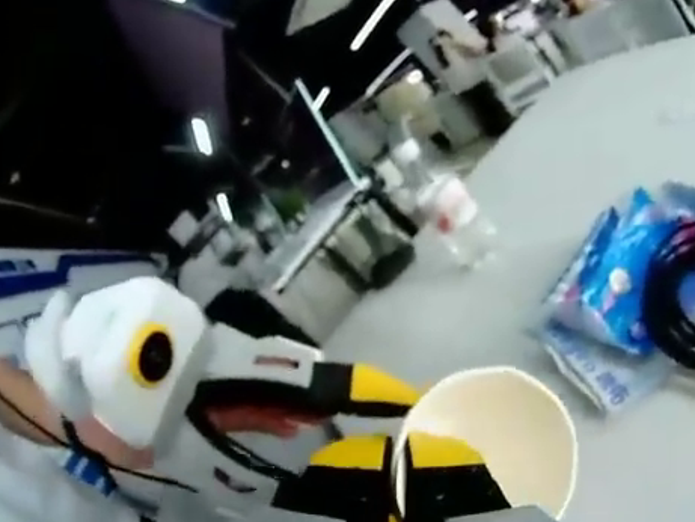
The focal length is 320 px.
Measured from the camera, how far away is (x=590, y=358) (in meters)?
0.16

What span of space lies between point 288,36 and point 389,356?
383.8 centimetres

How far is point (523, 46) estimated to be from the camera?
1.84 metres

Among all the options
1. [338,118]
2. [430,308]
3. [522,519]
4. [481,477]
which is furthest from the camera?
[338,118]

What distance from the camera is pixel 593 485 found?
10.5cm

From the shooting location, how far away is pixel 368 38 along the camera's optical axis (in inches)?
143.76

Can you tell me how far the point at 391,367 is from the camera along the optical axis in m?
0.36

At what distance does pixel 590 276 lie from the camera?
0.577ft

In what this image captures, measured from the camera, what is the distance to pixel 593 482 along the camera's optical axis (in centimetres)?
10.7

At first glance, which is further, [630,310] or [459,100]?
[459,100]

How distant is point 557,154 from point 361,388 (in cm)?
49.7

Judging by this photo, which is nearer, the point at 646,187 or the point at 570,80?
the point at 646,187

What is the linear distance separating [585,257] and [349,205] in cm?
41.5

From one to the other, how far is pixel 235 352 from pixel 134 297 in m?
0.07

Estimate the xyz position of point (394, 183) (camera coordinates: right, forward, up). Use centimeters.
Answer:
(28.4, 194.9, 48.8)

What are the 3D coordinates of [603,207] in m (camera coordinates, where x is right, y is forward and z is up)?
(0.272, 0.261, 0.066)

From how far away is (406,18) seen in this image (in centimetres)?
321.6

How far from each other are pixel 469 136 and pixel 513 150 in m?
3.45

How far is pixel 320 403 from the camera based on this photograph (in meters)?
0.15

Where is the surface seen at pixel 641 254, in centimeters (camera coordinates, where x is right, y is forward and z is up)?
(20.7, 15.7, 1.1)

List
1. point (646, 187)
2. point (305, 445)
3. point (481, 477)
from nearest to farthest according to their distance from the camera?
point (481, 477), point (646, 187), point (305, 445)

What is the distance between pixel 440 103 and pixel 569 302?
13.417 feet

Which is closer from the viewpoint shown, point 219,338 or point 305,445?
point 219,338
